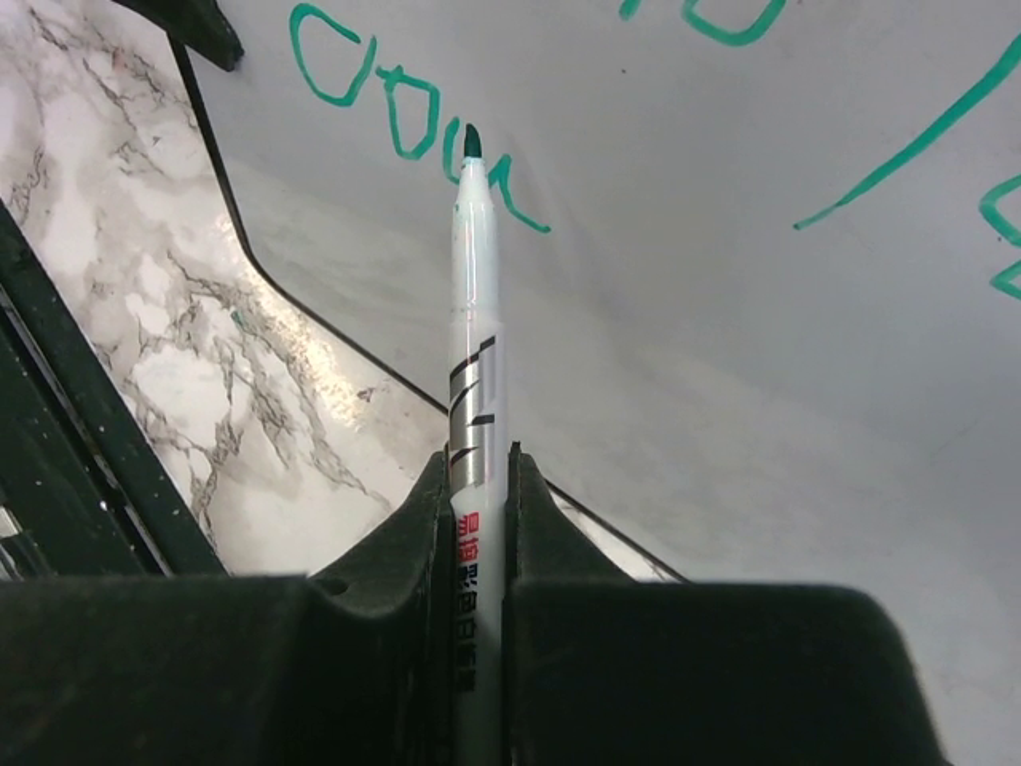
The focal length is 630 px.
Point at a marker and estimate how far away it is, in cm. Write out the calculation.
Position in the image: (480, 446)
Endpoints: (449, 445), (508, 445)
Apparent size = 508 − 449 = 59 px
Actual size ≈ 1.0 cm
Distance = focal length × actual size ÷ apparent size = 630 × 1.0 ÷ 59 = 10.7 cm
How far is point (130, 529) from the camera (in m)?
0.321
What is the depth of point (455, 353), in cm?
10.7
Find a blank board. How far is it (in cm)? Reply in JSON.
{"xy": [760, 203], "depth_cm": 12.7}
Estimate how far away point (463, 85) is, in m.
0.147
